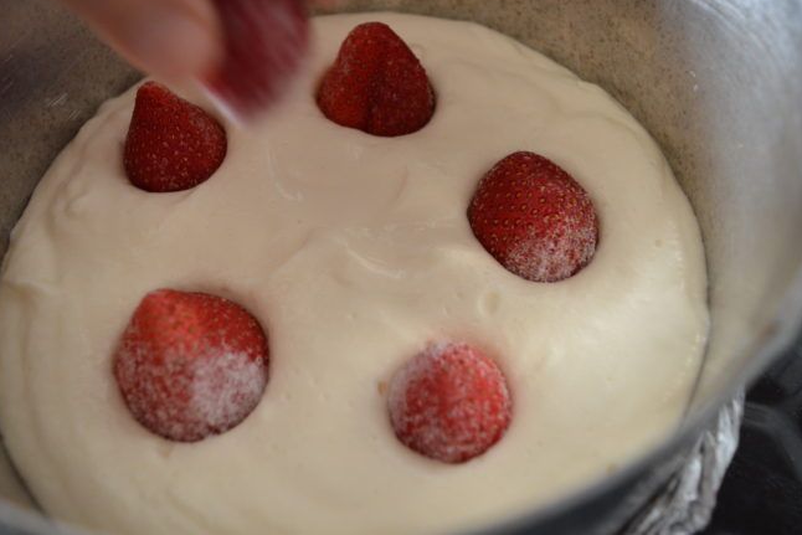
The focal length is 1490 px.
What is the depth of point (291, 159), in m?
0.357
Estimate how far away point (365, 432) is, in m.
0.309
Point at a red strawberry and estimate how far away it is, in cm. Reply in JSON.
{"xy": [190, 364], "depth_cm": 30.4}
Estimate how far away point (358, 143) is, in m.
0.360
